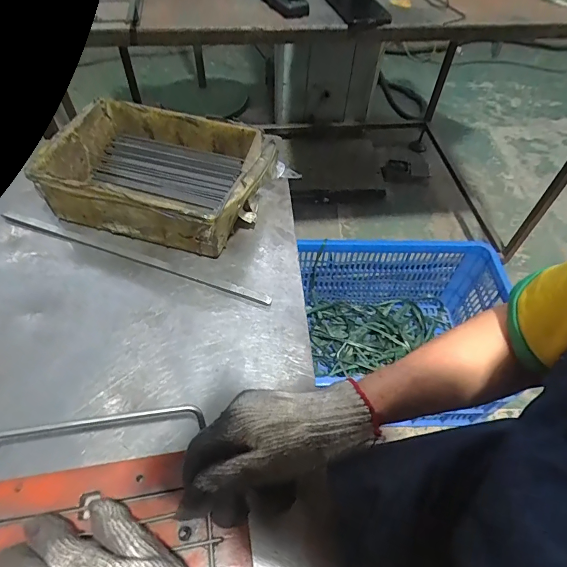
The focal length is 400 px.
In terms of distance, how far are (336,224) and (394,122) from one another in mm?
616

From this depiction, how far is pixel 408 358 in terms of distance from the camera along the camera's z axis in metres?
0.34

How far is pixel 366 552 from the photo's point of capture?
40.4cm

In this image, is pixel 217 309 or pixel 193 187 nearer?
pixel 217 309

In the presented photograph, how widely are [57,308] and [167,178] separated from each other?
22.3 cm

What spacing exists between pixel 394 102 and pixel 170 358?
6.156 feet

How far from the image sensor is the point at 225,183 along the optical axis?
544 mm

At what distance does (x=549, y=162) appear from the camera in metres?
1.86

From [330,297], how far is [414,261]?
269 millimetres

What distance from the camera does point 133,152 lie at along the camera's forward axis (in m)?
0.57

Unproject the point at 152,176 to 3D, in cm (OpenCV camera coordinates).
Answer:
(-18.2, -14.8, 55.7)

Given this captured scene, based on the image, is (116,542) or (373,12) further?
(373,12)

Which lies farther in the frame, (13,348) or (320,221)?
(320,221)

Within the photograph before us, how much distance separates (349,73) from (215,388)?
1455 millimetres

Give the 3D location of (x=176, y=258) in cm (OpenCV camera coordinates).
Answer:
(-12.9, -3.0, 48.4)

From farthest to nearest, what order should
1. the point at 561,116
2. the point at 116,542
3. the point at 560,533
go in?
the point at 561,116, the point at 116,542, the point at 560,533

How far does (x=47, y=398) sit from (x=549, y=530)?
405 millimetres

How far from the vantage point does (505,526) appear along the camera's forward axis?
25.9 cm

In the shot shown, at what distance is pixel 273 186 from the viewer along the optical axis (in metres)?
0.57

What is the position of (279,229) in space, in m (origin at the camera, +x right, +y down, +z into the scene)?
(-0.005, -0.071, 0.533)

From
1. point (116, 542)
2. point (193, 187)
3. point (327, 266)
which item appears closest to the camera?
point (116, 542)

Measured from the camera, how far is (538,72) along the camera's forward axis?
6.797 ft

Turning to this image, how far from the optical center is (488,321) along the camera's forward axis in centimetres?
35.6
